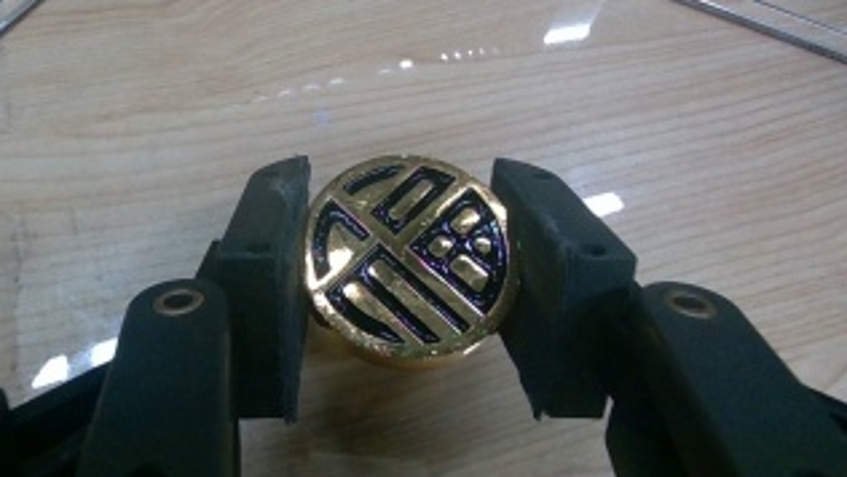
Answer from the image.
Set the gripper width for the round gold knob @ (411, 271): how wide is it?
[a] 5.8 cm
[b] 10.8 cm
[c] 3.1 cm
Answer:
c
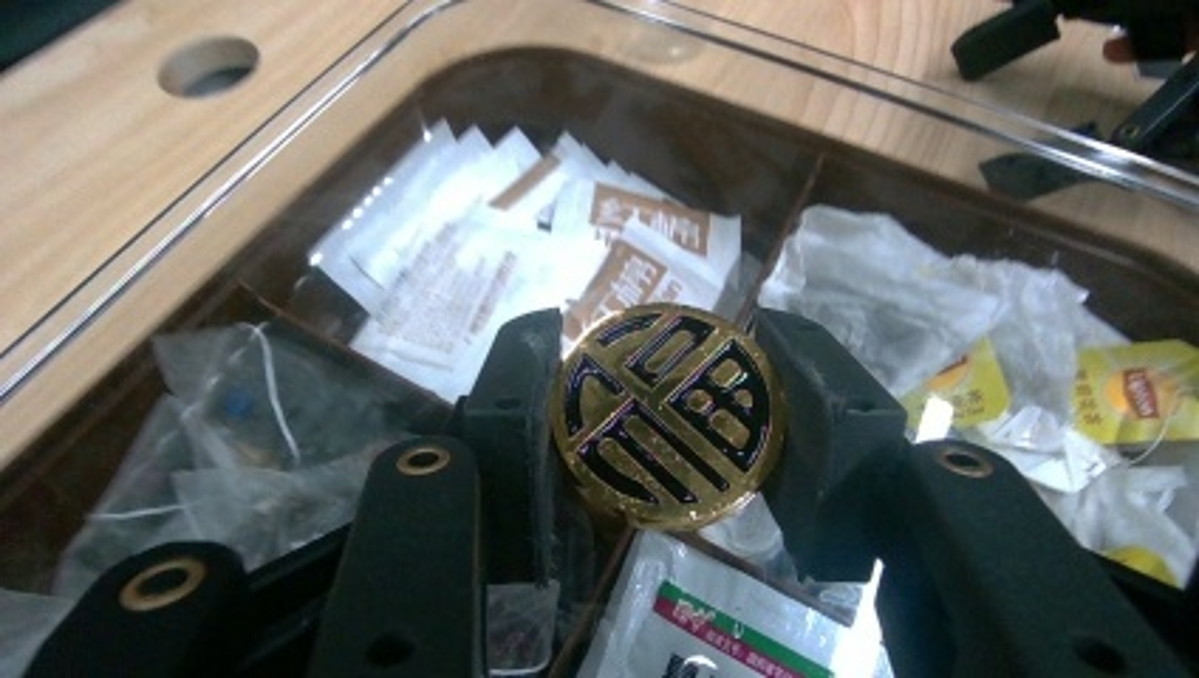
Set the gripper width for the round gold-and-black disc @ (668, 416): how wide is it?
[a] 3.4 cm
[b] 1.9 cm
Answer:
a
